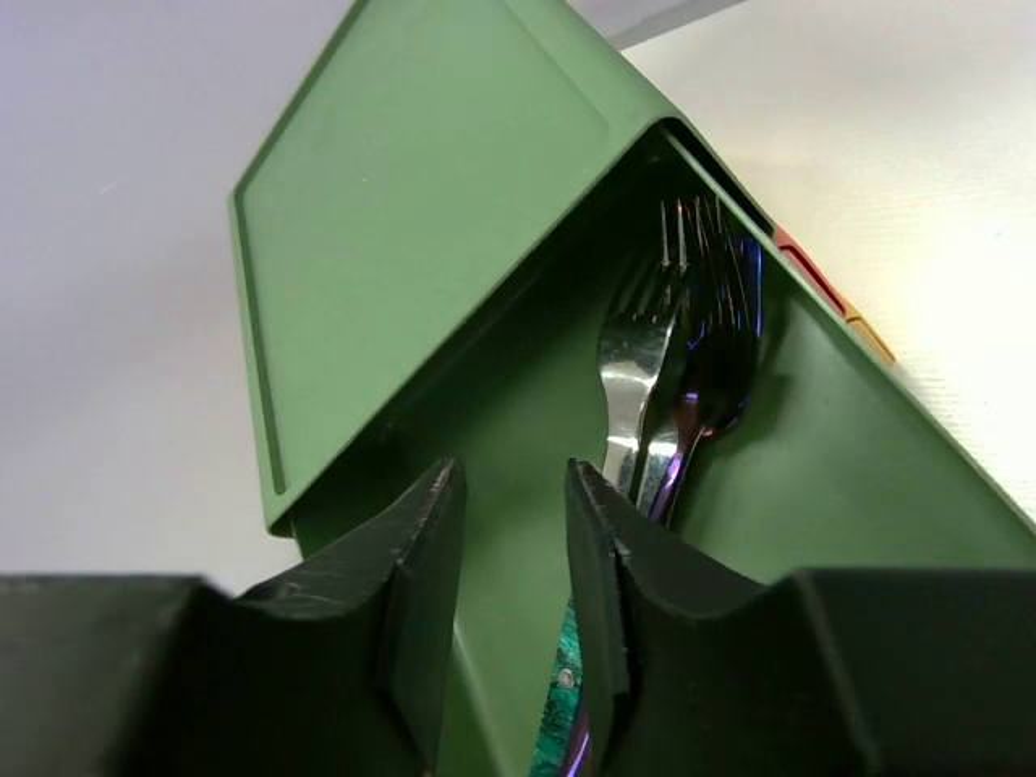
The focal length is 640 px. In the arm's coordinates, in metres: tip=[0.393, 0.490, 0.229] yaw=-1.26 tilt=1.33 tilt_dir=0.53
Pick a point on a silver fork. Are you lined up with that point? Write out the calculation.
Silver fork: pixel (632, 347)
Spot straight below the gripper: (662, 515)
Gap right in the picture ≈ 0.004 m
Gap up in the picture ≈ 0.049 m
Picture right, in the arm's axes = (cos(yaw), sin(yaw)) = (cos(-1.26), sin(-1.26)) = (0.306, -0.952)
Picture up, in the arm's axes = (-sin(yaw), cos(yaw)) = (0.952, 0.306)
Move = gap right * picture right + gap up * picture up = 0.004 * (0.306, -0.952) + 0.049 * (0.952, 0.306) = (0.048, 0.011) m
New position = tip + move = (0.393, 0.490) + (0.048, 0.011) = (0.441, 0.501) m
Length of the move = sqrt(0.048^2 + 0.011^2) = 0.049 m
Lined up (within 0.02 m)? 0.049 >= 0.02, so no
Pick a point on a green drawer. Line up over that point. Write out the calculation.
Green drawer: pixel (842, 470)
Spot straight below the gripper: (662, 515)
Gap right in the picture ≈ 0.051 m
Gap up in the picture ≈ 0.006 m
Picture right, in the arm's axes = (cos(yaw), sin(yaw)) = (cos(-1.26), sin(-1.26)) = (0.306, -0.952)
Picture up, in the arm's axes = (-sin(yaw), cos(yaw)) = (0.952, 0.306)
Move = gap right * picture right + gap up * picture up = 0.051 * (0.306, -0.952) + 0.006 * (0.952, 0.306) = (0.021, -0.047) m
New position = tip + move = (0.393, 0.490) + (0.021, -0.047) = (0.414, 0.443) m
Length of the move = sqrt(0.021^2 + (-0.047)^2) = 0.051 m
Lined up before moving (within 0.02 m)? 0.051 >= 0.02, so no
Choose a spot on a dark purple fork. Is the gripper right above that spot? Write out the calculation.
Dark purple fork: pixel (716, 361)
Spot straight below the gripper: (662, 515)
Gap right in the picture ≈ 0.024 m
Gap up in the picture ≈ 0.043 m
Picture right, in the arm's axes = (cos(yaw), sin(yaw)) = (cos(-1.26), sin(-1.26)) = (0.306, -0.952)
Picture up, in the arm's axes = (-sin(yaw), cos(yaw)) = (0.952, 0.306)
Move = gap right * picture right + gap up * picture up = 0.024 * (0.306, -0.952) + 0.043 * (0.952, 0.306) = (0.048, -0.010) m
New position = tip + move = (0.393, 0.490) + (0.048, -0.010) = (0.441, 0.480) m
Length of the move = sqrt(0.048^2 + (-0.010)^2) = 0.049 m
Lined up (within 0.02 m)? 0.049 >= 0.02, so no
